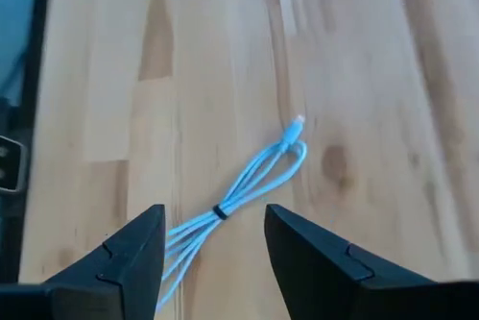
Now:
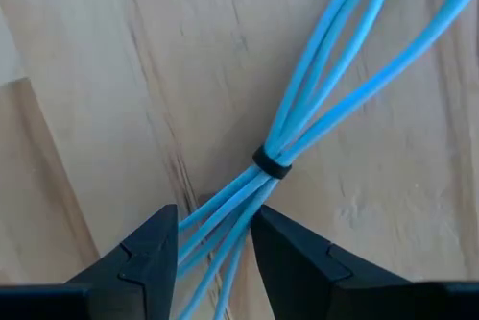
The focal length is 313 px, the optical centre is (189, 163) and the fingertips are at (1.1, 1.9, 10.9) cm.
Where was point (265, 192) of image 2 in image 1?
[214, 224]
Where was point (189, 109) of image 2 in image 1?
[190, 187]
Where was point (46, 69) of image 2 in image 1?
[137, 159]
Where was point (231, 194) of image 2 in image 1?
[196, 222]
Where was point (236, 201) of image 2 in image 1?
[198, 225]
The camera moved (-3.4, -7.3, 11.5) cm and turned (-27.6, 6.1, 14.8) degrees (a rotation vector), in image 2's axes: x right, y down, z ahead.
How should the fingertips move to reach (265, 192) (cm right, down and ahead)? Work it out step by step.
In image 1: (214, 224)
Lens distortion: small
Without the rotation = (214, 224) rotated by (27.6, -6.1, -14.8) degrees = (176, 67)
Parallax in y = 67 - 192 = -125 px
Pixels from centre = 67 - 163 = -96 px
Depth = (focal length * move down - pixels from centre * move ahead) / parallax = (313 * (-7.3) - (-96) * 11.5) / (-125) = (-2284.9 - (-1104)) / (-125) = -1180.9 / (-125) = 9.4 cm
Right of the camera = (x - centre x) * depth / focal length = (265 - 189) * 9.4 / 313 = 2.3 cm
Down from the camera = (y - centre y) * depth / focal length = (192 - 163) * 9.4 / 313 = 0.9 cm
Offset = (right, down, depth) - fingertips = (2.3, 0.9, 9.4) - (1.1, 1.9, 10.9) = (1.2, -1.0, -1.5) cm
Between the fingers? maybe
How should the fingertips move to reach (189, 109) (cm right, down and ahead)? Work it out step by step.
In image 1: (190, 187)
Lens distortion: small
Without the rotation = (190, 187) rotated by (27.6, -6.1, -14.8) degrees = (141, 34)
Parallax in y = 34 - 109 = -75 px
Pixels from centre = 34 - 163 = -129 px
Depth = (focal length * move down - pixels from centre * move ahead) / parallax = (313 * (-7.3) - (-129) * 11.5) / (-75) = (-2284.9 - (-1483.5)) / (-75) = -801.4 / (-75) = 10.7 cm
Right of the camera = (x - centre x) * depth / focal length = (189 - 189) * 10.7 / 313 = 0.0 cm
Down from the camera = (y - centre y) * depth / focal length = (109 - 163) * 10.7 / 313 = -1.8 cm
Offset = (right, down, depth) - fingertips = (0.0, -1.8, 10.7) - (1.1, 1.9, 10.9) = (-1.1, -3.7, -0.2) cm
Between the fingers? no
